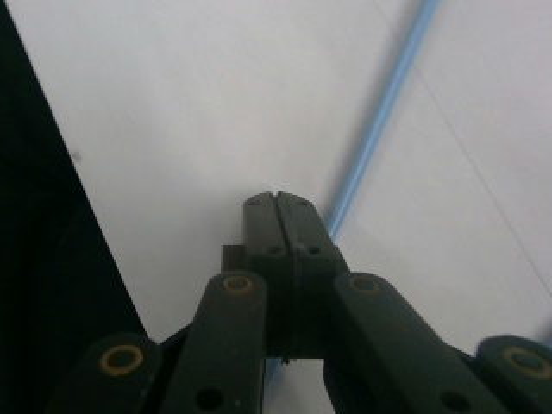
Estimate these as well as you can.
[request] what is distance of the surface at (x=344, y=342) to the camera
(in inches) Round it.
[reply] 3
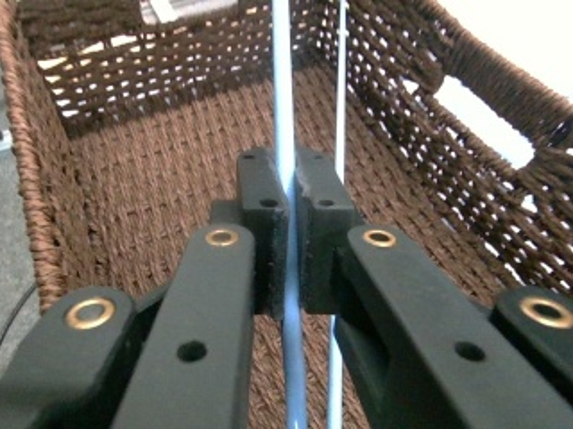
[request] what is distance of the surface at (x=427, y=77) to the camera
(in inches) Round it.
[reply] 11
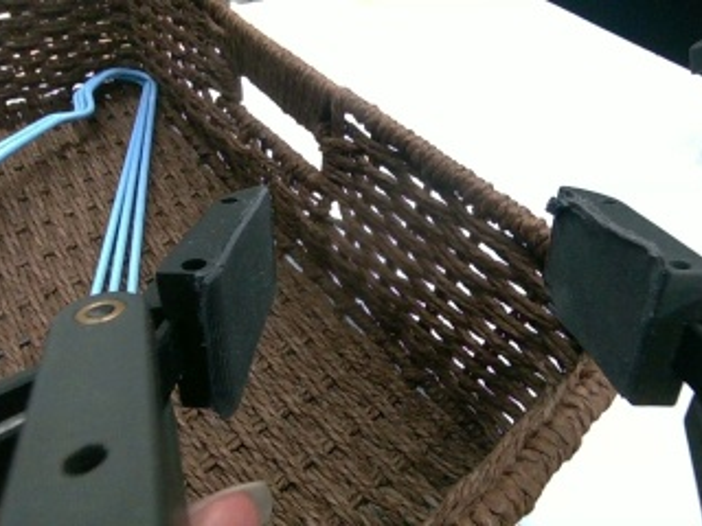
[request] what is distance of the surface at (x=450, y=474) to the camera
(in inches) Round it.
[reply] 8
